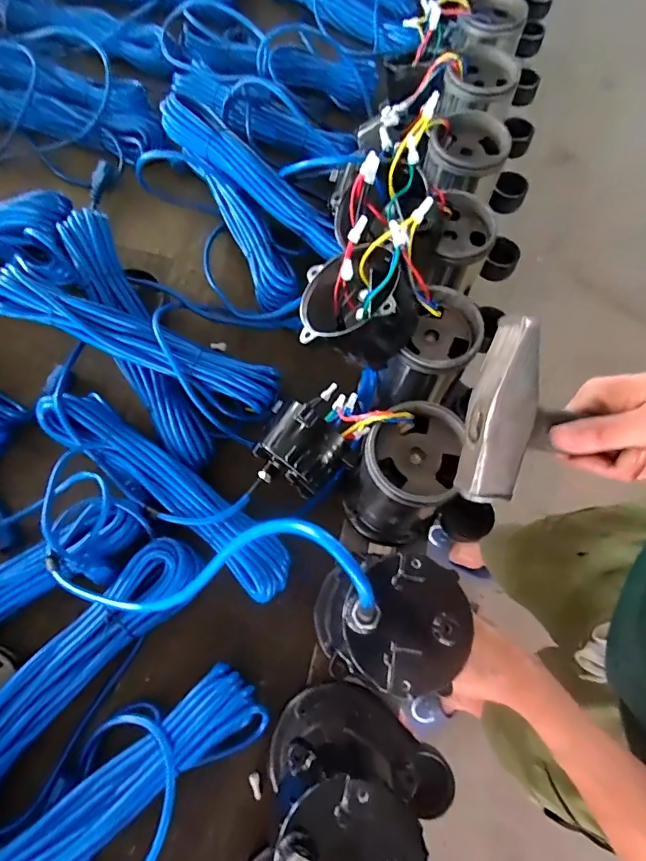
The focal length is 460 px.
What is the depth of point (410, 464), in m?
0.41
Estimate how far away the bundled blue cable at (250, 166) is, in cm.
64.6
